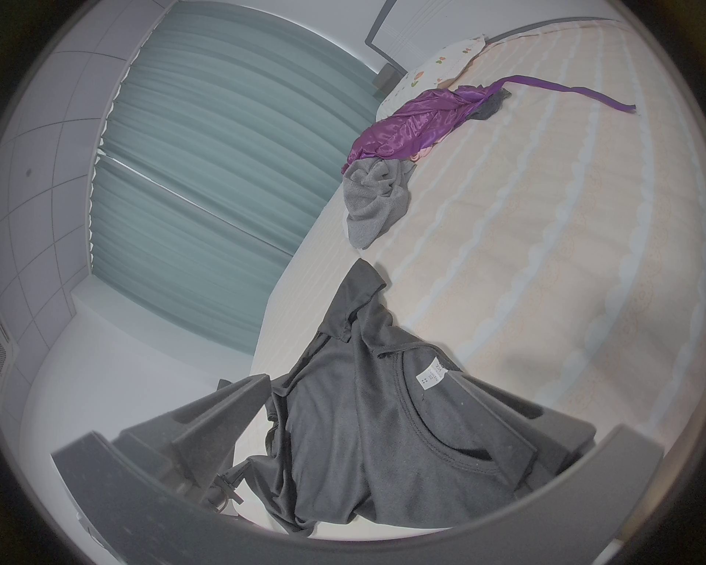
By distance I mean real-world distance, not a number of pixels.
distance between the point at (345,419) and the point at (259,311):
2098 millimetres.
the point at (438,382) compared to the point at (263,168), nearer:
The point at (438,382).
farther from viewpoint the point at (259,311) vs the point at (263,345):
The point at (259,311).
distance between the point at (438,382) and the point at (453,181):
289 millimetres.
depth of the point at (345,419):
214 millimetres.
